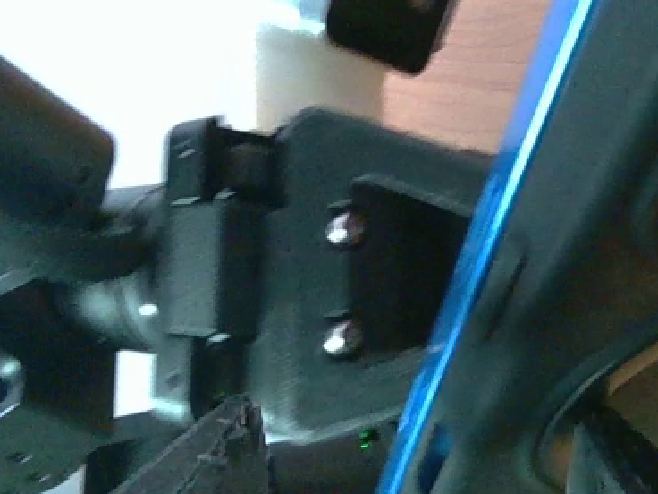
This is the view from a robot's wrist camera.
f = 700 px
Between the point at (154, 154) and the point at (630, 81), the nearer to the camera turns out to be the point at (630, 81).
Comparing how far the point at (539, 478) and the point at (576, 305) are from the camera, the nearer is the point at (576, 305).
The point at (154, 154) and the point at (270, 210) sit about 49.3 cm from each other.
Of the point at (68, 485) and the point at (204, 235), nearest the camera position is the point at (204, 235).
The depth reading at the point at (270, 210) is 14.8 cm.
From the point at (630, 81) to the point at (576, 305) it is 2.7 cm.
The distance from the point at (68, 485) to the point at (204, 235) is 24.0 cm.
